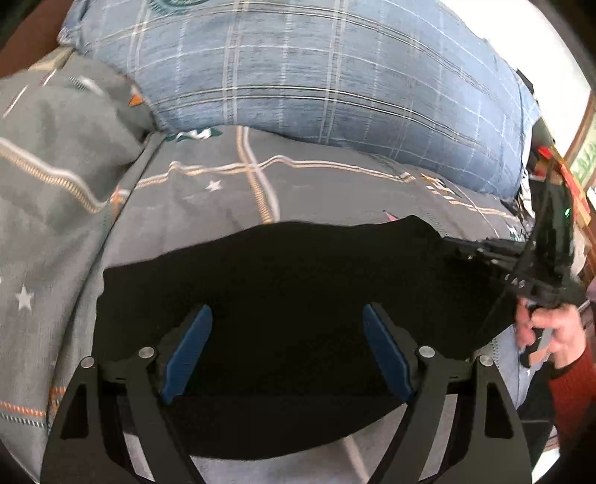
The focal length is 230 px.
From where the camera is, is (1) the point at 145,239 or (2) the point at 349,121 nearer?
(1) the point at 145,239

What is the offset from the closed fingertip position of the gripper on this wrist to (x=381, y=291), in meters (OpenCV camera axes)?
(0.071, 0.002, 0.029)

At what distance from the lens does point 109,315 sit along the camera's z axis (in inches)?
4.27

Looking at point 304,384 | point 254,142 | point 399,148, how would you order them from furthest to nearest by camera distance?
1. point 399,148
2. point 254,142
3. point 304,384

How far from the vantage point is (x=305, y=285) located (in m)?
0.153

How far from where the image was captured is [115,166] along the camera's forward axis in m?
0.198

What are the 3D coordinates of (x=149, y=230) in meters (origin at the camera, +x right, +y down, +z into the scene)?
(-0.119, -0.011, 0.173)

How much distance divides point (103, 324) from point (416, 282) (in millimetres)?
236

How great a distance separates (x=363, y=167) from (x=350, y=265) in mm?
203

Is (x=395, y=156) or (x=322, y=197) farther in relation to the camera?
(x=395, y=156)

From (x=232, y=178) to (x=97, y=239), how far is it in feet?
0.490

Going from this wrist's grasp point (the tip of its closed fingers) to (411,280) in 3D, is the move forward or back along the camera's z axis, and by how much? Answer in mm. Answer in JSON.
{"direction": "forward", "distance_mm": 40}

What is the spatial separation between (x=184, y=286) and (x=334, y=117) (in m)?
0.336

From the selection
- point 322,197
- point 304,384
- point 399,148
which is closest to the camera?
point 304,384

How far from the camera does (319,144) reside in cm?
36.6

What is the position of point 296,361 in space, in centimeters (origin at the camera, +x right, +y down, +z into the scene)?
(0.5, 6.9, 12.1)

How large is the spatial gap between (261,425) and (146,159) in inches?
11.74

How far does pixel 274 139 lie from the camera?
316 mm

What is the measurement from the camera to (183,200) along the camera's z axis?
19.8cm

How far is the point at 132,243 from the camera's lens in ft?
0.531

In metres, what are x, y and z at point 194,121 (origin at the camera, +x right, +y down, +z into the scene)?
(-0.140, -0.184, 0.290)

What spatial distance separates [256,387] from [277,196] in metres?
0.165

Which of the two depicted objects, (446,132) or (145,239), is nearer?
(145,239)

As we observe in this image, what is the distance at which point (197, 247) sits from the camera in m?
0.160

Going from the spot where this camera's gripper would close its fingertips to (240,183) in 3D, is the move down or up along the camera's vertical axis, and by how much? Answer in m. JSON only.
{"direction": "up", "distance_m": 0.097}

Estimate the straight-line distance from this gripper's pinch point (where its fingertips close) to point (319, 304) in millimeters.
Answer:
27

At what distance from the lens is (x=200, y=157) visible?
0.251 metres
